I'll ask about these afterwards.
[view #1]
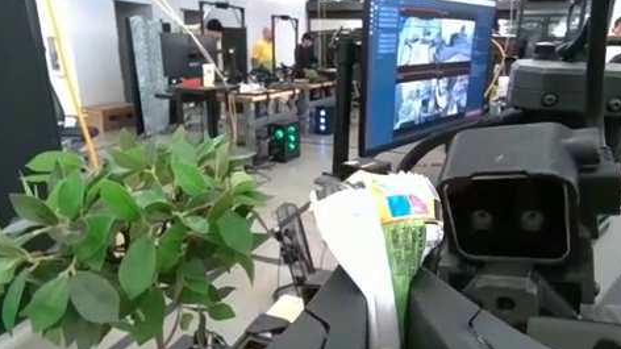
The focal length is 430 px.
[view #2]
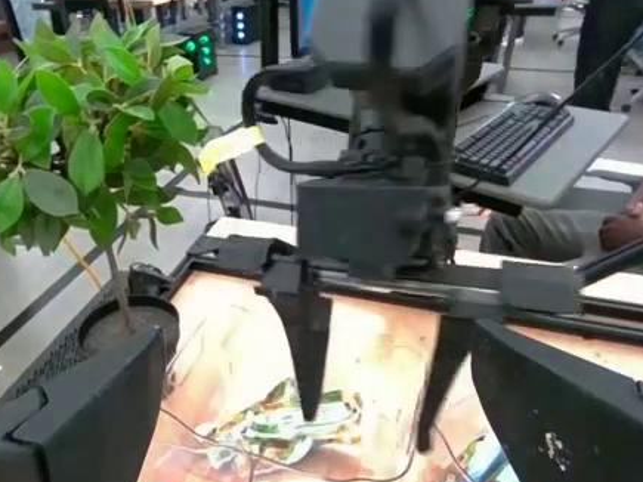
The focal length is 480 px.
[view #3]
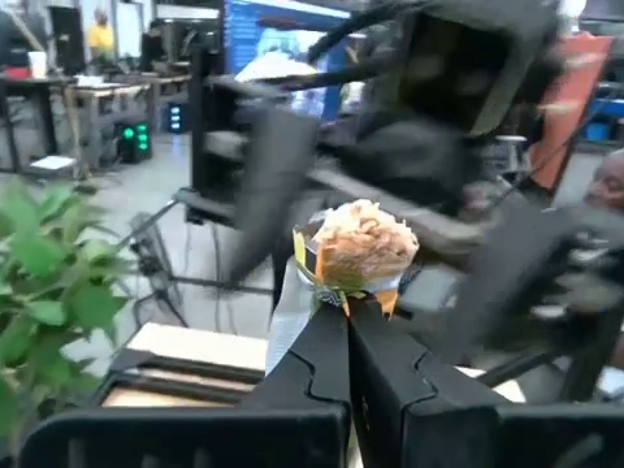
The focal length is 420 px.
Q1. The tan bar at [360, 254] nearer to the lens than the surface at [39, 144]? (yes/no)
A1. Yes.

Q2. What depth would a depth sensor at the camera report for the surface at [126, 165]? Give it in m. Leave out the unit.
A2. 5.09

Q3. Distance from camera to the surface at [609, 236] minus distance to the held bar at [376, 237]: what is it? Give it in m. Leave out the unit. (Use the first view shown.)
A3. 1.00

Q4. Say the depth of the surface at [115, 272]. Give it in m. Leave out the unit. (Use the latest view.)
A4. 0.32

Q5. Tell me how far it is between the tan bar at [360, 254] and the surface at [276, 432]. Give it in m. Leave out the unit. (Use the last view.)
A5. 0.07

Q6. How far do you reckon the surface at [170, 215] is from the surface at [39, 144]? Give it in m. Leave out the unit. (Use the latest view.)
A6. 2.18

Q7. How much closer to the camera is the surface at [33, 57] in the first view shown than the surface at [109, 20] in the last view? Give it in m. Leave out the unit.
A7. 2.68

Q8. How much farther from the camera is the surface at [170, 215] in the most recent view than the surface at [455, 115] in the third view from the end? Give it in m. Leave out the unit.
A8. 2.15

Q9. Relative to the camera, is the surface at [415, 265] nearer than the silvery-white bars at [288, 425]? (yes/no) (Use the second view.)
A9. Yes.

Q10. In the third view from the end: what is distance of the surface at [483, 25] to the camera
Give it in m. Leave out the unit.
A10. 1.49

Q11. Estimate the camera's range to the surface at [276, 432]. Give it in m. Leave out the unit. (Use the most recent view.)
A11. 0.03

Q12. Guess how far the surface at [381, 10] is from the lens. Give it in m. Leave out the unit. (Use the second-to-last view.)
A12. 0.20

